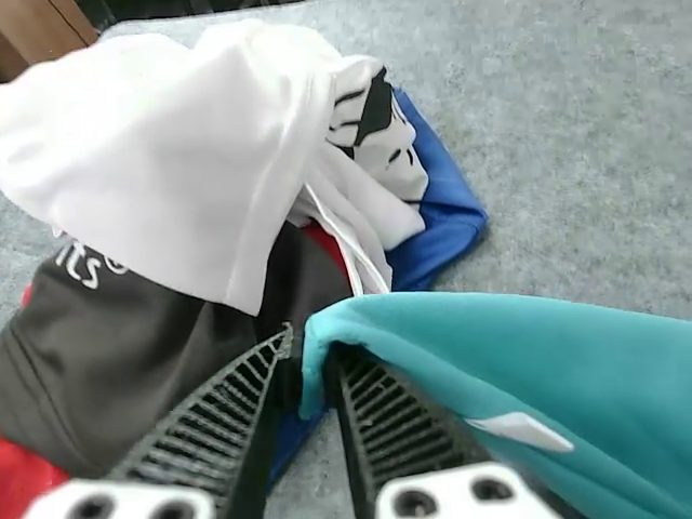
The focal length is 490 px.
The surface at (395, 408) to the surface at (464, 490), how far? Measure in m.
0.026 m
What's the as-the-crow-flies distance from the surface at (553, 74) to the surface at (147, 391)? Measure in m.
0.290 m
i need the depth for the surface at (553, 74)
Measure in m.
0.306 m
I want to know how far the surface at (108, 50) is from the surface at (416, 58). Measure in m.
0.228 m
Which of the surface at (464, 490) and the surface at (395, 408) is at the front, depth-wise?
The surface at (464, 490)
